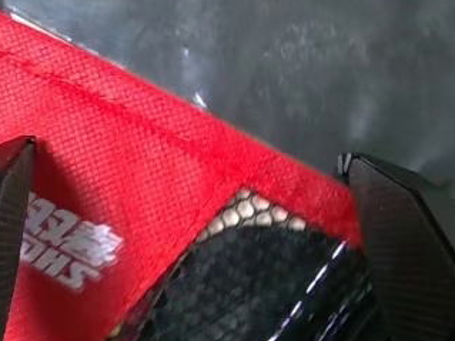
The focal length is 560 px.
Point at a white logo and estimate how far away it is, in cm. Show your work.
Location: (70, 250)
Edges: (52, 277), (77, 218)
Span in pixels = sqrt((77 - 52)**2 + (277 - 218)**2) = 64 px
Physical span ~ 1.5 cm
Depth = focal length * physical span / span in pixels = 560 * 1.5 / 64 = 13.1 cm
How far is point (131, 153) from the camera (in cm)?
13.5
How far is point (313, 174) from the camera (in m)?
0.129
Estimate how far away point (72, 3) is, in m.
0.146
